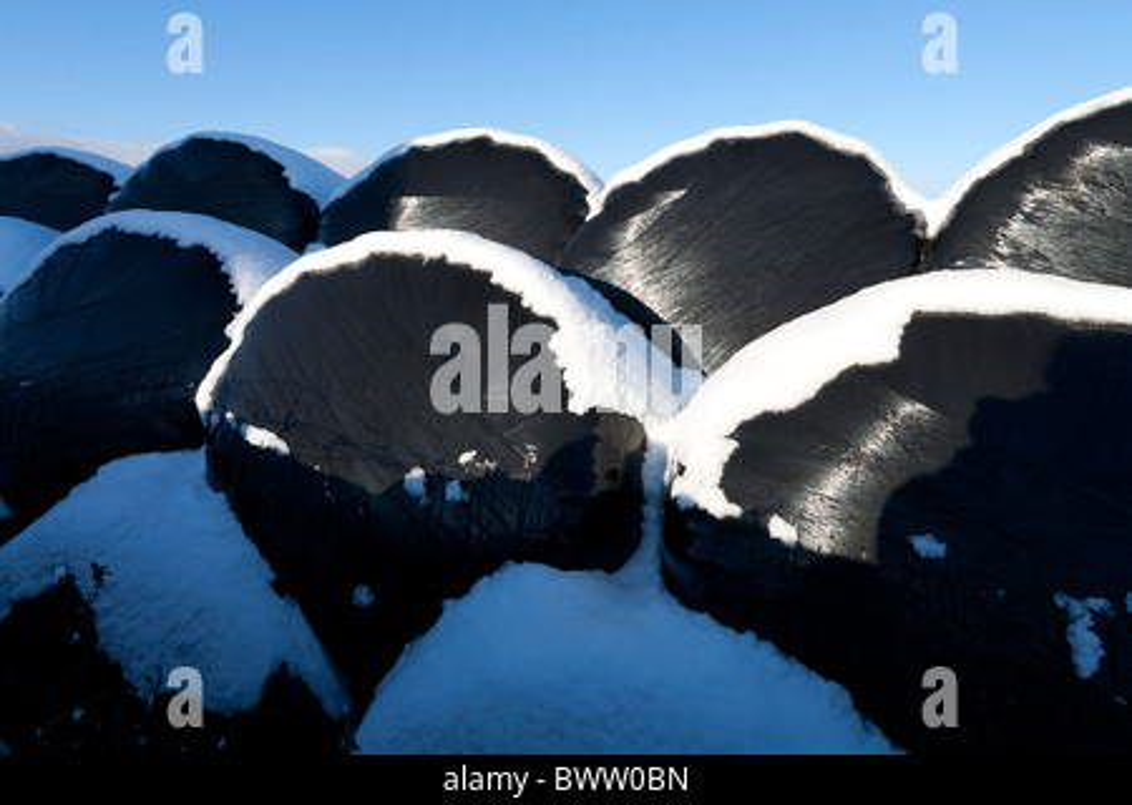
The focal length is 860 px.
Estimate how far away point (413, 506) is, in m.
2.238
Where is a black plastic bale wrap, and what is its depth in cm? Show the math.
Position in the image: (386, 433)
Edges: (235, 353), (617, 564)
Apparent size = sqrt((617 - 235)^2 + (564 - 353)^2) = 436 px
Actual size ≈ 118.0 cm
Depth = focal length * actual size / apparent size = 860 * 118.0 / 436 = 232.8 cm
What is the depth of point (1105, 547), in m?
1.789
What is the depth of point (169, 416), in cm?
281.7
